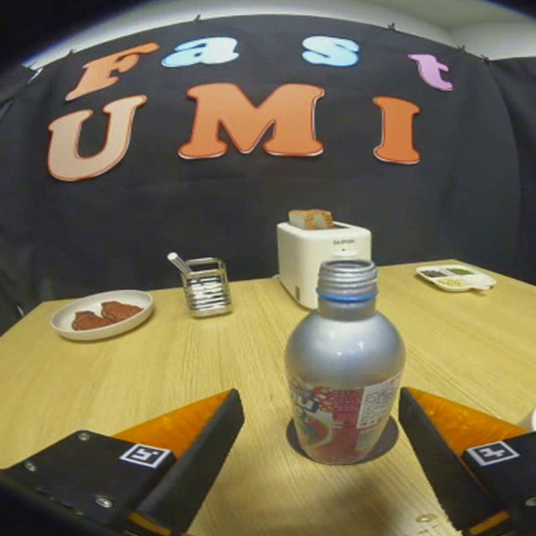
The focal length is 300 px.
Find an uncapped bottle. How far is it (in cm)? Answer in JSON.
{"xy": [345, 376], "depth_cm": 13.7}
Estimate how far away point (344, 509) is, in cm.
14.7
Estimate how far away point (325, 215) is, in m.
0.51
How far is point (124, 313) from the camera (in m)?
0.43
